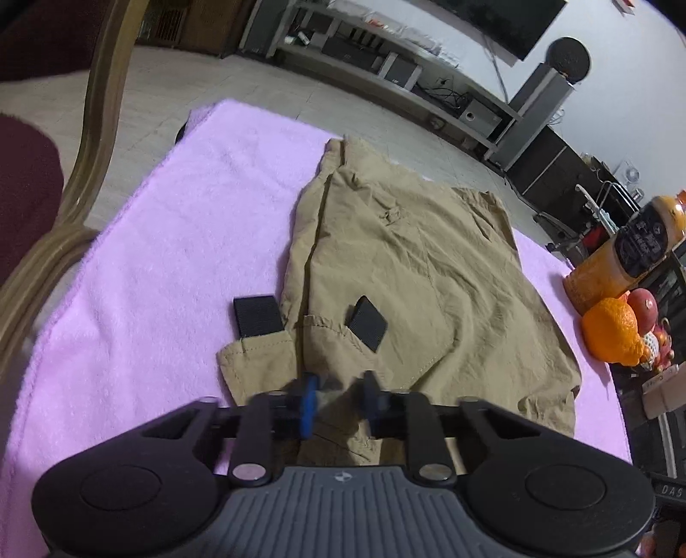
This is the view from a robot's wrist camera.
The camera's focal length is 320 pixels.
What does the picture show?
A black gripper faces a khaki garment laid on a pink cloth, with a chair on the left and a shelf of electronics in the background.
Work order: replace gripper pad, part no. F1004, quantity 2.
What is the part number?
F1004
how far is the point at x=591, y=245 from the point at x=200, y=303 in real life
122.7 inches
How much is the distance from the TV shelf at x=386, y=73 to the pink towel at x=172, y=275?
81.1 inches
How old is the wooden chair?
Can't tell from the photo.
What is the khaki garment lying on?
A pink cloth.
